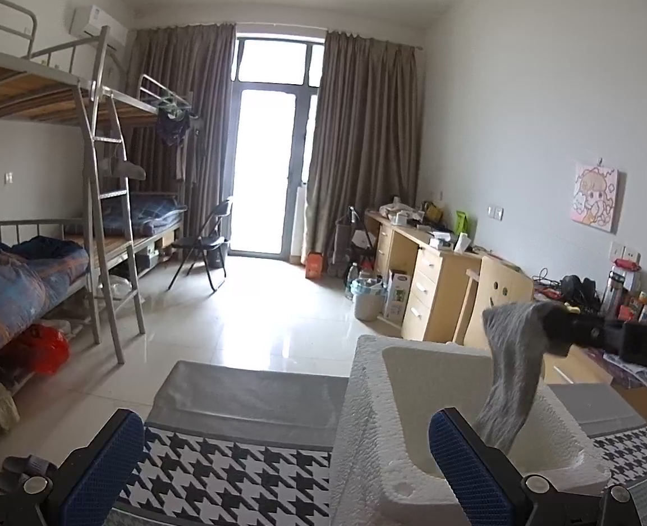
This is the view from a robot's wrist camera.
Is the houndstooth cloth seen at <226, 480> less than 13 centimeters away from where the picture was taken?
no
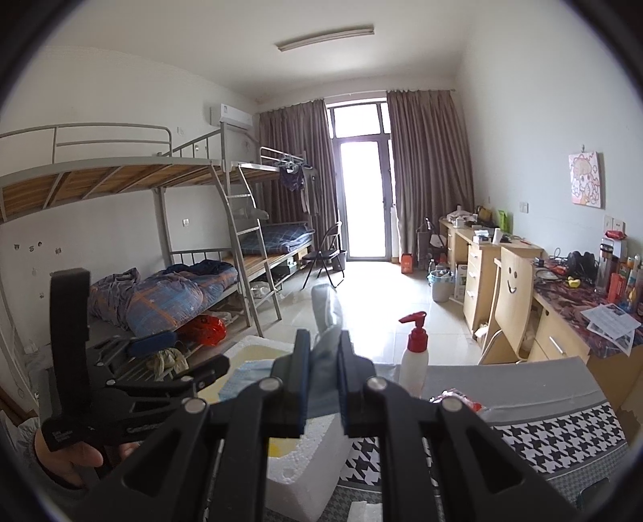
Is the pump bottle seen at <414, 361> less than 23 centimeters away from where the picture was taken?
no
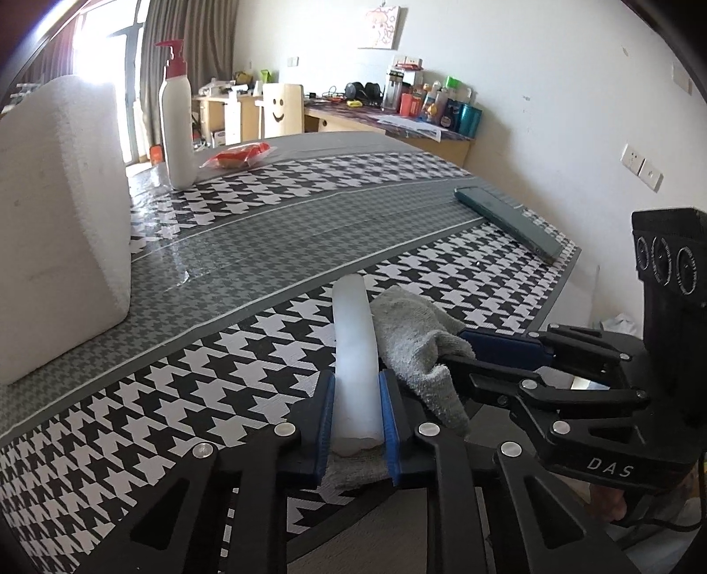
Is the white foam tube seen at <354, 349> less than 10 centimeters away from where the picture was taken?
no
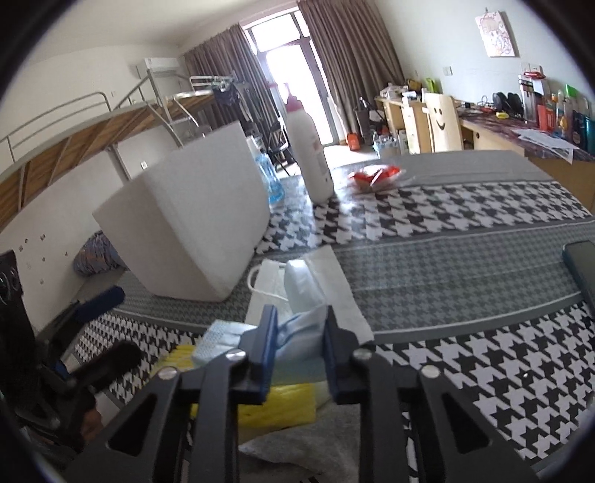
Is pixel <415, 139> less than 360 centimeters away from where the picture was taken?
yes
